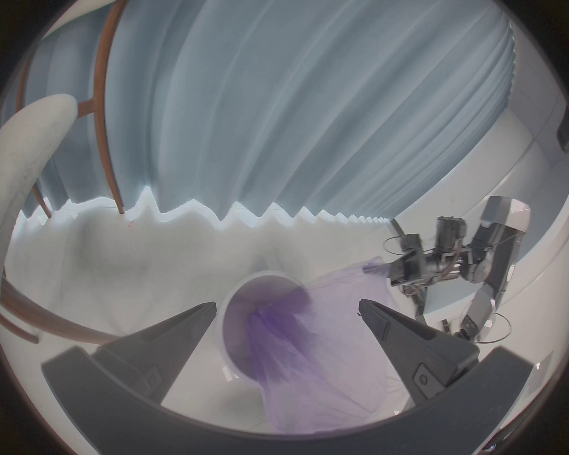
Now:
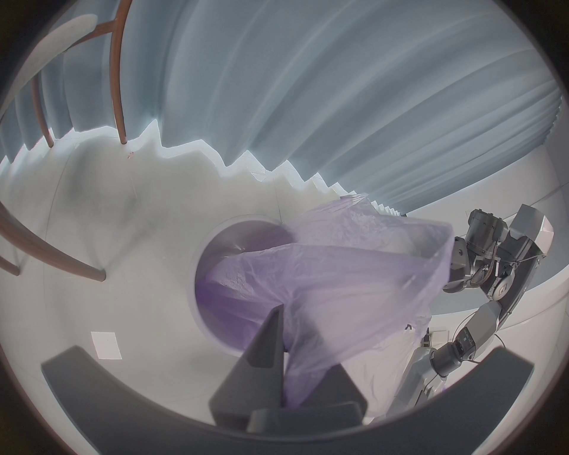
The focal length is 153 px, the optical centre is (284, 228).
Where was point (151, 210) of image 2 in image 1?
[161, 275]
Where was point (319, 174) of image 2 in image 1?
[305, 207]
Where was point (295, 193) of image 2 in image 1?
[286, 230]
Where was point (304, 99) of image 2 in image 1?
[278, 151]
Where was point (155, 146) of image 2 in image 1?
[152, 212]
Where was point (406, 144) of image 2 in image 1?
[377, 161]
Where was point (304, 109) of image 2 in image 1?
[280, 159]
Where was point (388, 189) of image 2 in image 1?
[372, 202]
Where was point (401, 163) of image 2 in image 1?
[377, 178]
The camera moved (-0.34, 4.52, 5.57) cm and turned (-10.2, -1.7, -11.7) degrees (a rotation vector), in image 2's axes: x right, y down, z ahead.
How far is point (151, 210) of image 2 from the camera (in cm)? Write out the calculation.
In image 1: (161, 275)
Lens distortion: too large to triangulate
Depth by eye ≈ 34.1 cm
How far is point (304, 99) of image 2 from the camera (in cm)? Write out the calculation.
In image 1: (278, 151)
Lens distortion: too large to triangulate
Depth by eye ≈ 36.8 cm
